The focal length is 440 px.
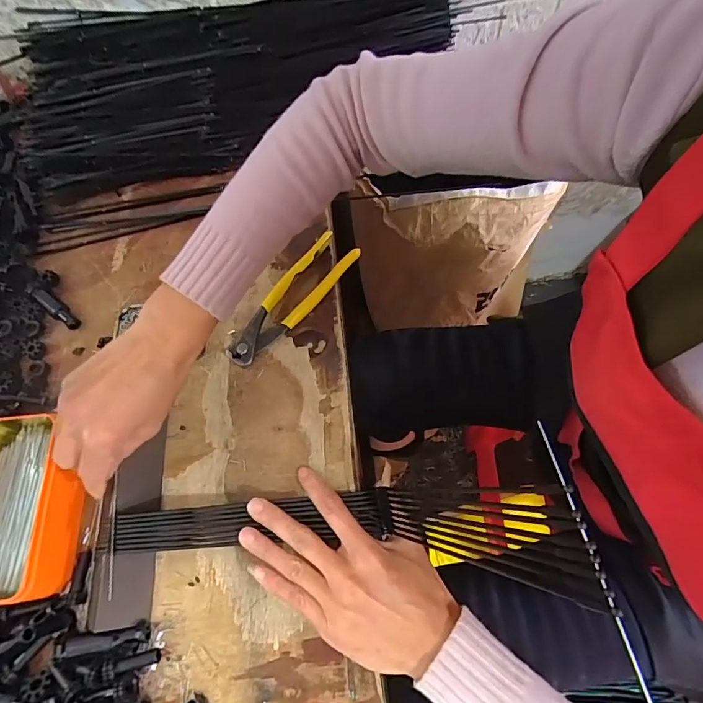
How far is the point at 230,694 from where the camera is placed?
0.323 meters

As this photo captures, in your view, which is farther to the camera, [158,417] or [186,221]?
[186,221]

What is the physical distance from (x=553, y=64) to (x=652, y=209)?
3.85 inches

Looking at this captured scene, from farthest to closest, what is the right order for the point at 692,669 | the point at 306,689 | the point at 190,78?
the point at 190,78, the point at 692,669, the point at 306,689

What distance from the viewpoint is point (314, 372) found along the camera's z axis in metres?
0.415

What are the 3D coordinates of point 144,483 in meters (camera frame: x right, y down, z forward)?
(-0.181, 0.116, 0.383)

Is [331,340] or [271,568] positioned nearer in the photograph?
[271,568]

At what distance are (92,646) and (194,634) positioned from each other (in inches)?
2.93

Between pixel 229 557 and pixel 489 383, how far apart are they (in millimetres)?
314

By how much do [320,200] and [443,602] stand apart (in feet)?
1.074

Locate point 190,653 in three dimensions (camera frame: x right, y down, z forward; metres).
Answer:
(-0.124, 0.232, 0.335)

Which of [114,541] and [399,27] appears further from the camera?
[399,27]

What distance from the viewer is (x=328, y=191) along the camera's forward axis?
36.0 centimetres

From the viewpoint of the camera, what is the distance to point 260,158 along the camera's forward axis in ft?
1.131

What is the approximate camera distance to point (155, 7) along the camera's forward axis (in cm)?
52.7

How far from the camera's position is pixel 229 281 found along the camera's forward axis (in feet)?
1.101

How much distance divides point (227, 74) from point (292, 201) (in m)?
0.292

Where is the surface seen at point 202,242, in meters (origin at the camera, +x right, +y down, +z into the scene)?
(-0.113, -0.083, 0.330)

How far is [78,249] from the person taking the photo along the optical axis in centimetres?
49.6

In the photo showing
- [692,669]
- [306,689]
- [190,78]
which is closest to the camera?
[306,689]

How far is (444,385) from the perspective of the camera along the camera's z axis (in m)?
0.490

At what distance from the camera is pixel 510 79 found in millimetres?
262

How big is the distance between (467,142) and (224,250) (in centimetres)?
18.8
